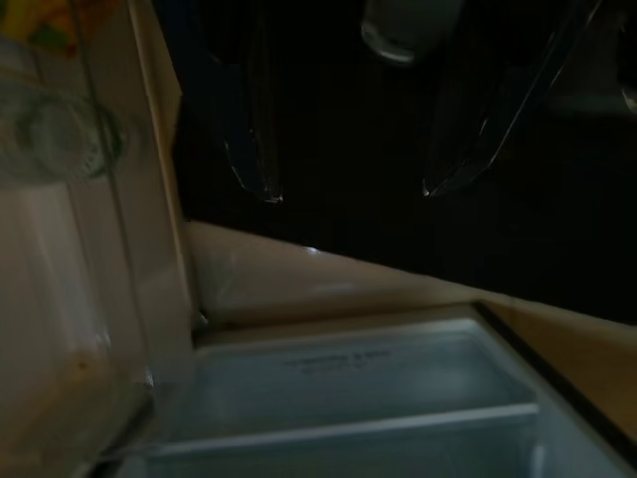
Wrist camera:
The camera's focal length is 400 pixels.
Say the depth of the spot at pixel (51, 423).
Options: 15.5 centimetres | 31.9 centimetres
31.9 centimetres
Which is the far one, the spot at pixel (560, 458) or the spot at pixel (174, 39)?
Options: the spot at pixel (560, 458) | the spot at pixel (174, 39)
the spot at pixel (560, 458)
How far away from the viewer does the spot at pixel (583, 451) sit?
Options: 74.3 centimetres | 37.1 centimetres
37.1 centimetres
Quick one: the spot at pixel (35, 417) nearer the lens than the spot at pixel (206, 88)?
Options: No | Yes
No
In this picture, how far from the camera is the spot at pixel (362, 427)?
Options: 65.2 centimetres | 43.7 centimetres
43.7 centimetres
